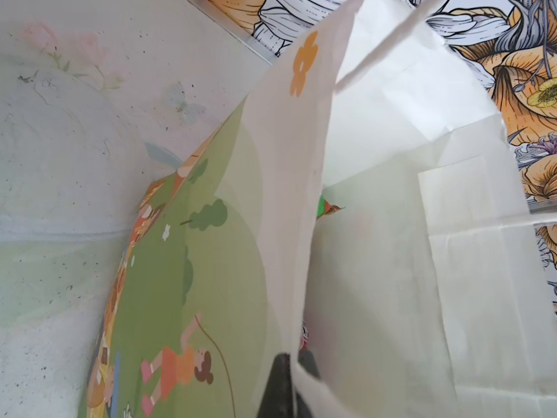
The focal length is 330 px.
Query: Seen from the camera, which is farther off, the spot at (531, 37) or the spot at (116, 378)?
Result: the spot at (531, 37)
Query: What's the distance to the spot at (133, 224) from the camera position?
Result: 11.9 inches
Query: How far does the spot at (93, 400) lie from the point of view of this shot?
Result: 9.3 inches
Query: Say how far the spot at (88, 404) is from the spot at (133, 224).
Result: 5.0 inches
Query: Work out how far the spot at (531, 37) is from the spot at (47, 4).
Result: 21.0 inches
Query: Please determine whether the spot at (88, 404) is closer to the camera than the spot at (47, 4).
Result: yep
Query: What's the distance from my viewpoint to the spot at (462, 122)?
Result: 7.3 inches
